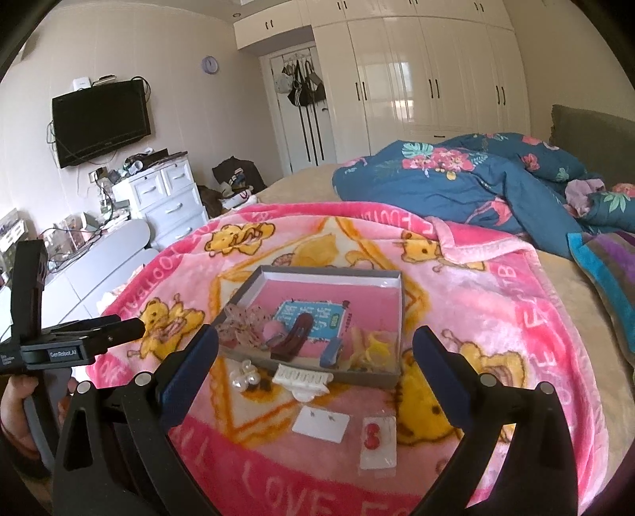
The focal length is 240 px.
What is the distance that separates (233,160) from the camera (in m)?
2.282

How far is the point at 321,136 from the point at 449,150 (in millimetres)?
2901

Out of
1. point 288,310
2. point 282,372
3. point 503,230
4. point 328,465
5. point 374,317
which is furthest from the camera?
point 503,230

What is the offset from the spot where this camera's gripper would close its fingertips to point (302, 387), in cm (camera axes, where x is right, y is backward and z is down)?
(-1.8, -14.8, 12.2)

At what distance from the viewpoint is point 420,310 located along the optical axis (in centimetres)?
39.1

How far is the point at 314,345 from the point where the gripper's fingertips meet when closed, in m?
0.260

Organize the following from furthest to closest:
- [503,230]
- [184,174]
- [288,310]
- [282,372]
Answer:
[184,174] > [503,230] > [288,310] > [282,372]

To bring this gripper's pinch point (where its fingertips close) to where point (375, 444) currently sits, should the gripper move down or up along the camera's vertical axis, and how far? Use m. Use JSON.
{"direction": "down", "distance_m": 0.167}

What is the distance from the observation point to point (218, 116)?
6.983 feet

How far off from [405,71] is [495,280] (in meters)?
2.556

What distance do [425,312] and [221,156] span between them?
2.550 m

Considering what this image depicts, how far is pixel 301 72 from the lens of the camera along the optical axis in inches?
102.82

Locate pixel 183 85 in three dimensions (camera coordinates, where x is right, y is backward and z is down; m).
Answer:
(-1.237, -1.575, -1.638)

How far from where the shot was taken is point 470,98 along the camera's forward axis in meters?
1.757

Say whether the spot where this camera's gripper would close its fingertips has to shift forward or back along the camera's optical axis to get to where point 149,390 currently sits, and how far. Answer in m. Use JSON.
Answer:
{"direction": "back", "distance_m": 0.070}

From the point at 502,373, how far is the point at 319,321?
313mm

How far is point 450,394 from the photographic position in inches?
2.67

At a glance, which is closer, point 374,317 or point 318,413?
point 318,413

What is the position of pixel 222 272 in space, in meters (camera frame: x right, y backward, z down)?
(-0.238, -0.594, 0.031)

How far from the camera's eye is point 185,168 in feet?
4.912

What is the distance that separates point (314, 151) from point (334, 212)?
114.16 inches

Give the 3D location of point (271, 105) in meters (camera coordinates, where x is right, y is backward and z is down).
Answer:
(-0.649, -3.019, -2.283)

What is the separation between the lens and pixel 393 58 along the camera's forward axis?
1809 millimetres

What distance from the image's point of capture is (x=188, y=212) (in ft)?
5.105

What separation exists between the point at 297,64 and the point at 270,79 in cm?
47.1

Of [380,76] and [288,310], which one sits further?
[380,76]

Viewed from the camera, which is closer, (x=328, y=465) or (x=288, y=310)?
(x=328, y=465)
